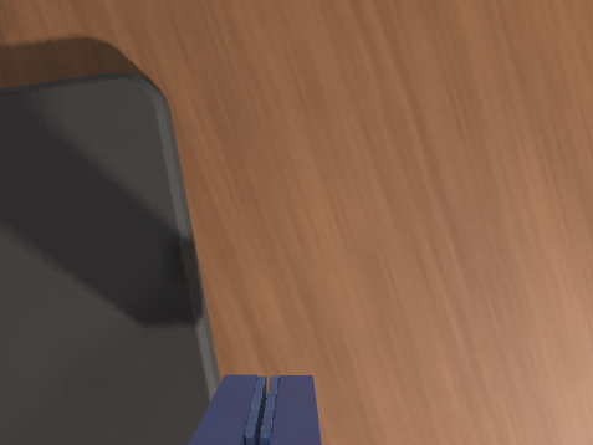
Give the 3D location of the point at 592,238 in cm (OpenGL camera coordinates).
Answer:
(7.8, -0.4, -12.2)

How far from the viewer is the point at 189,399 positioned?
12.5 cm

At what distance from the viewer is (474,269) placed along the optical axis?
12.4 centimetres

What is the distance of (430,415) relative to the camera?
0.133 meters

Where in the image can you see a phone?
(60, 286)

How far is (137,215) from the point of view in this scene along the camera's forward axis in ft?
0.384

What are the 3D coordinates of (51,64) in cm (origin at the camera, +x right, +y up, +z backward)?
(-6.1, 4.0, -11.9)

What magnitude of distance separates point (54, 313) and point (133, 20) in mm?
76

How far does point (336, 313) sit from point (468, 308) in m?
0.036

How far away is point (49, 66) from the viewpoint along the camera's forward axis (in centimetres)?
11.9

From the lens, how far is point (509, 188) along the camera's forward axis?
12.0 centimetres

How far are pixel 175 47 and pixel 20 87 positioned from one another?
0.038 metres

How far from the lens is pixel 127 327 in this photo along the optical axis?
0.122m

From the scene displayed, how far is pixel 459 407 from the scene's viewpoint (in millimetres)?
132
